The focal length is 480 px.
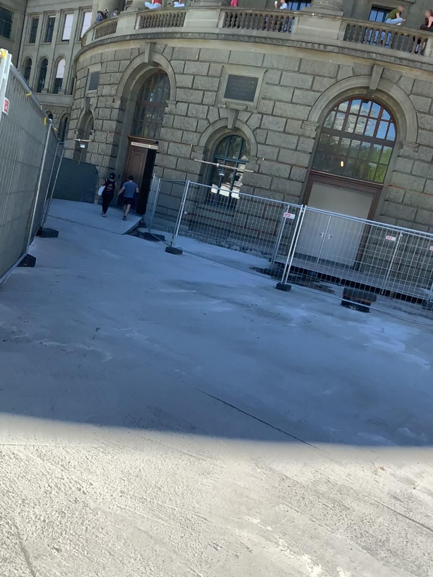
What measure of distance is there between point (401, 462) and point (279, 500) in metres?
1.22

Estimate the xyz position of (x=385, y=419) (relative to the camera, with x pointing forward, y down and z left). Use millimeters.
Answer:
(4031, 1105, -1402)

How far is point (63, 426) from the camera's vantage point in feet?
8.70

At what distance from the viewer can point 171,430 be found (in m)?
2.93

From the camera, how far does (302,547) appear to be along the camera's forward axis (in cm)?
216

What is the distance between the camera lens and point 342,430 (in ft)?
11.7

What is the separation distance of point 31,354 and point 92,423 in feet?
3.52

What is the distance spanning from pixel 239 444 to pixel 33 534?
4.62 ft

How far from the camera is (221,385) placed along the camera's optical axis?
391 cm

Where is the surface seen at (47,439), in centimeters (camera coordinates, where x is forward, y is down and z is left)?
(248, 78, 87)

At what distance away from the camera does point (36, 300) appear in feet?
16.0

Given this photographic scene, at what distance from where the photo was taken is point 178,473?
249 centimetres

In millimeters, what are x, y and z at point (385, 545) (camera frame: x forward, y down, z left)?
(2316, 1240, -805)

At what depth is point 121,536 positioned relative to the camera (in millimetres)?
1939

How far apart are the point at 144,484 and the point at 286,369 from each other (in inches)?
105

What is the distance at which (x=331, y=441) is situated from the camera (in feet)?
11.0

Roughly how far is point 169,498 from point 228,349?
2.76 metres
